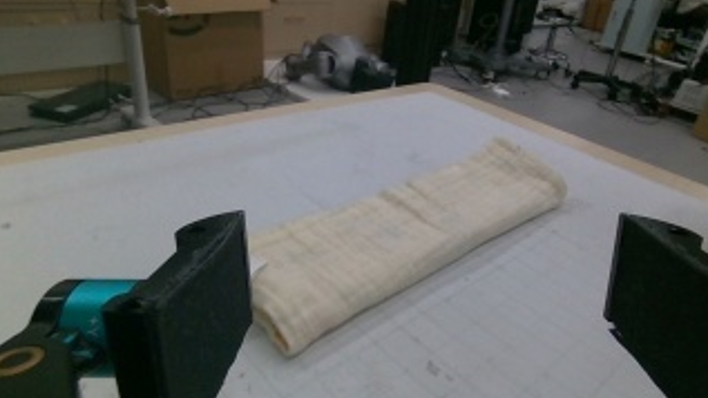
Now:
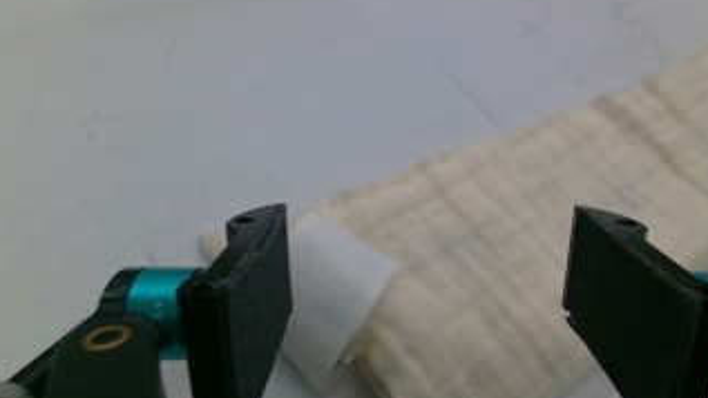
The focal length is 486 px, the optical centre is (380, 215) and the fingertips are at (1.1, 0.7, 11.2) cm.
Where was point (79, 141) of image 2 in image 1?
[87, 240]
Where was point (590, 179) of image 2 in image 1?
[373, 226]
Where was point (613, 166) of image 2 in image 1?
[386, 220]
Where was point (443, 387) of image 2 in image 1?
[288, 302]
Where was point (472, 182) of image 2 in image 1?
[308, 231]
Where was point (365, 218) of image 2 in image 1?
[251, 247]
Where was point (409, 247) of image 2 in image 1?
[274, 258]
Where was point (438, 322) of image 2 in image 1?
[287, 281]
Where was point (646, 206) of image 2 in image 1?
[403, 235]
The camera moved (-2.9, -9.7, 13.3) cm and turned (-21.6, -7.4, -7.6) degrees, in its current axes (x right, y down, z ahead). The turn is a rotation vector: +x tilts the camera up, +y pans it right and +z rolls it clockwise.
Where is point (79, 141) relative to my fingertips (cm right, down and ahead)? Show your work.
In image 1: (87, 240)
Lens distortion: small
Corrected for the turn = (87, 240) rotated by (21.6, 7.4, 7.6) degrees = (163, 20)
Shift in y = 20 - 141 = -121 px
Pixels from centre = 20 - 215 = -195 px
Depth = (focal length × move down - pixels from centre × move ahead) / shift = (486 × (-9.7) - (-195) × 13.3) / (-121) = (-4714.2 - (-2593.5)) / (-121) = -2120.7 / (-121) = 17.5 cm
Right of the camera ≈ -11.0 cm
Down from the camera ≈ -2.7 cm
Offset = (right, down, depth) - fingertips = (-11.0, -2.7, 17.5) - (1.1, 0.7, 11.2) = (-12.1, -3.4, 6.3) cm
Between the fingers? no
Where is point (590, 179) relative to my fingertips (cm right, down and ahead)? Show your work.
In image 1: (373, 226)
Lens distortion: small
Corrected for the turn = (373, 226) rotated by (21.6, 7.4, 7.6) degrees = (450, 38)
Shift in y = 38 - 179 = -141 px
Pixels from centre = 38 - 215 = -177 px
Depth = (focal length × move down - pixels from centre × move ahead) / shift = (486 × (-9.7) - (-177) × 13.3) / (-141) = (-4714.2 - (-2354.1)) / (-141) = -2360.1 / (-141) = 16.7 cm
Right of the camera = (x - centre x) × depth / focal length = (590 - 380) × 16.7 / 486 = 7.2 cm
Down from the camera = (y - centre y) × depth / focal length = (179 - 215) × 16.7 / 486 = -1.2 cm
Offset = (right, down, depth) - fingertips = (7.2, -1.2, 16.7) - (1.1, 0.7, 11.2) = (6.1, -1.9, 5.5) cm
Between the fingers? no
